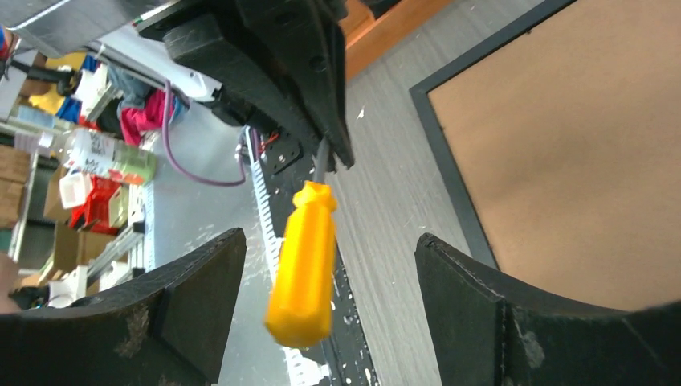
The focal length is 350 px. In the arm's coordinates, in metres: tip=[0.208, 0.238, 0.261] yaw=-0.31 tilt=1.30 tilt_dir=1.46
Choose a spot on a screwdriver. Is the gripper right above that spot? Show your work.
Screwdriver: pixel (299, 310)
Where the gripper would land: (475, 286)
Offset right in the picture ≈ 0.023 m (as if seen from straight overhead; perspective puts the point's pixel left of the landing spot)
Offset up in the picture ≈ -0.032 m
Picture right, in the arm's axes = (cos(yaw), sin(yaw)) = (cos(-0.31), sin(-0.31)) = (0.952, -0.305)
Picture up, in the arm's axes = (-sin(yaw), cos(yaw)) = (0.305, 0.952)
Move = offset right * picture right + offset up * picture up = 0.023 * (0.952, -0.305) + (-0.032) * (0.305, 0.952) = (0.012, -0.037) m
Target = tip + move = (0.208, 0.238) + (0.012, -0.037) = (0.220, 0.201) m
Distance to move = sqrt(0.012^2 + (-0.037)^2) = 0.039 m
Lined up (within 0.02 m)? 0.039 >= 0.02, so no
